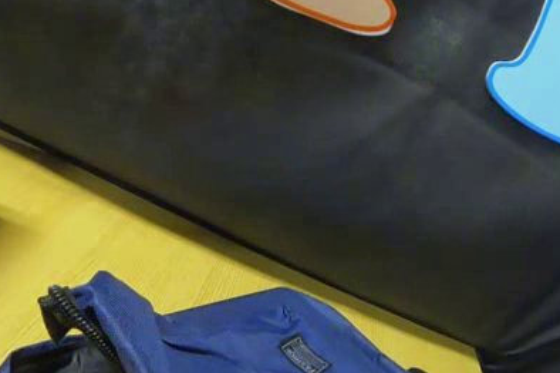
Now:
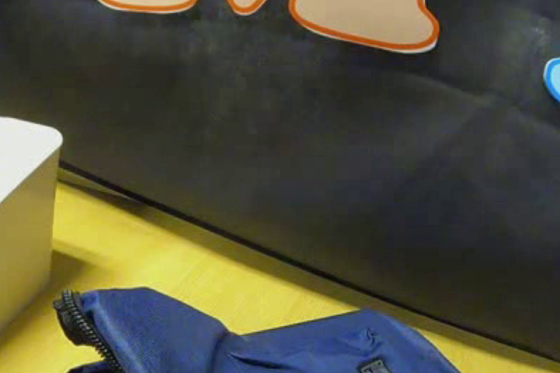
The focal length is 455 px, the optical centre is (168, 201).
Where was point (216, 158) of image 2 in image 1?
[142, 116]
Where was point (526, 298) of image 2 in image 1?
[435, 277]
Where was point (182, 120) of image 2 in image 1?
[112, 74]
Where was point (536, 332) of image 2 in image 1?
[441, 310]
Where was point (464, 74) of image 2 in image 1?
[410, 62]
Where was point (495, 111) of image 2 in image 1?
[434, 101]
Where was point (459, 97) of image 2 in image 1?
[402, 83]
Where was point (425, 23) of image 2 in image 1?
[384, 9]
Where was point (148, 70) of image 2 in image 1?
[84, 18]
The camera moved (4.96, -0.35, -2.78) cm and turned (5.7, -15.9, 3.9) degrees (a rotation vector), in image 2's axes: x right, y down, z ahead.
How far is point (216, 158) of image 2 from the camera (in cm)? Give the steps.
Match in image 1: (142, 116)
Lens distortion: too large to triangulate
Depth by eye ~ 53.6 cm
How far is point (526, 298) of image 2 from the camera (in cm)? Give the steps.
Match in image 1: (435, 277)
Lens distortion: too large to triangulate
Depth by eye ~ 40.8 cm
